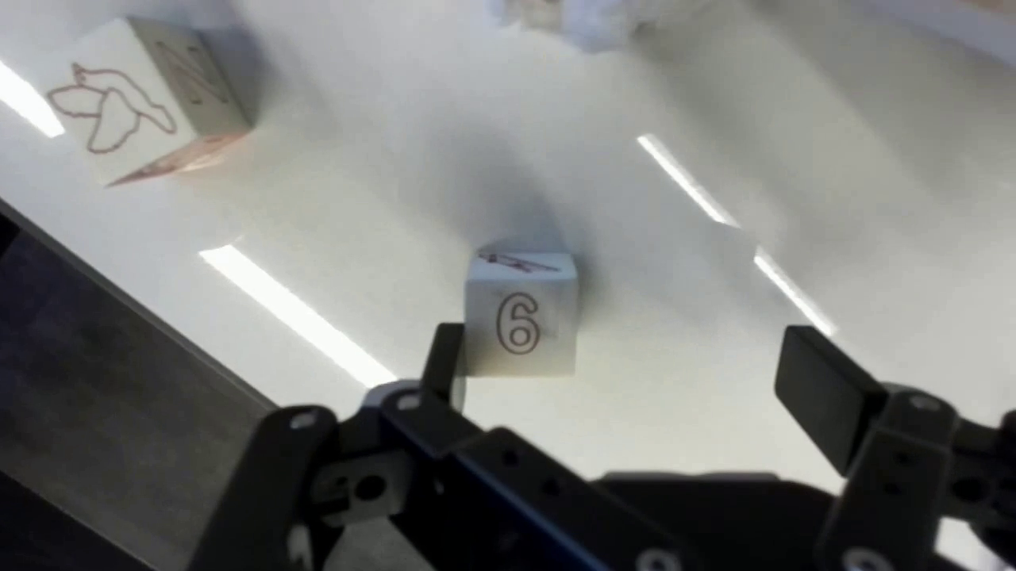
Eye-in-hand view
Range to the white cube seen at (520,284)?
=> The distance from the camera to the white cube seen at (520,284) is 15.5 cm.
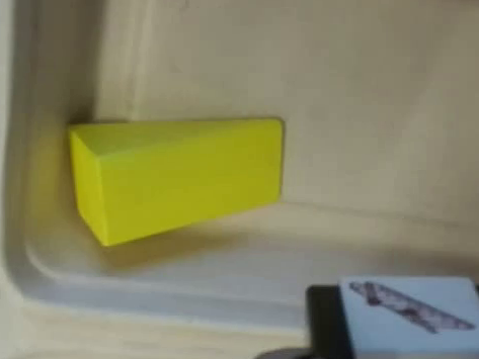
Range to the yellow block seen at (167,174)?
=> The distance from the camera to the yellow block seen at (167,174) is 21.7 cm.
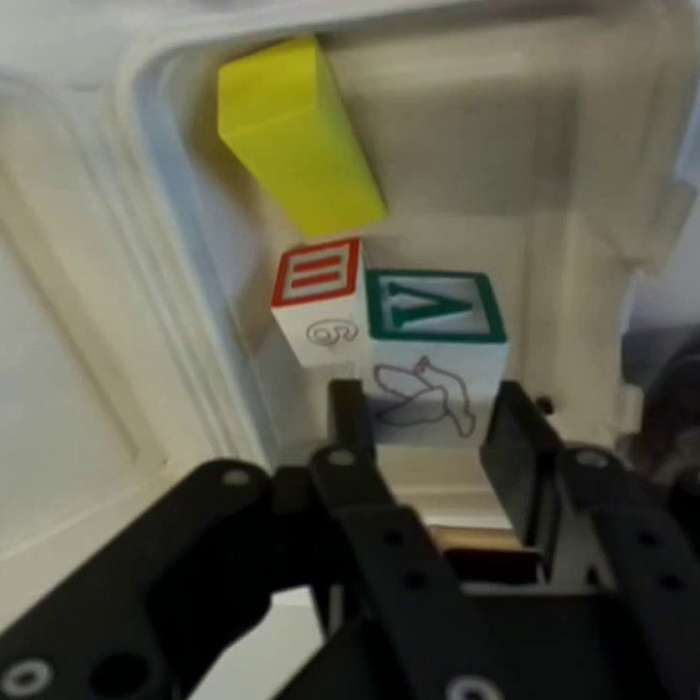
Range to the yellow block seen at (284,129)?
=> The distance from the camera to the yellow block seen at (284,129) is 19.1 cm.
